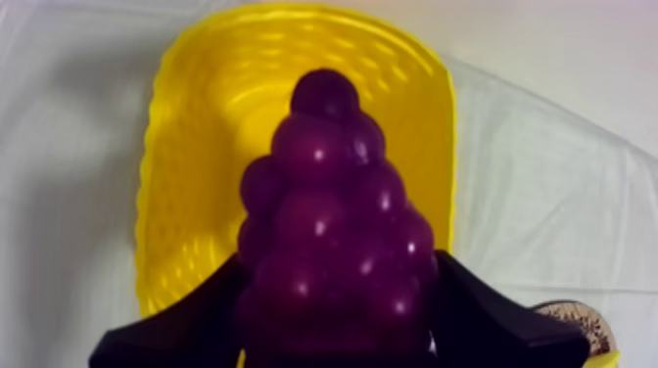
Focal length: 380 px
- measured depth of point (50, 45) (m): 0.292
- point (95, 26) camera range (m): 0.303
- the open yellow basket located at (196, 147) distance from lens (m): 0.276
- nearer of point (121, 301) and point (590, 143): point (121, 301)
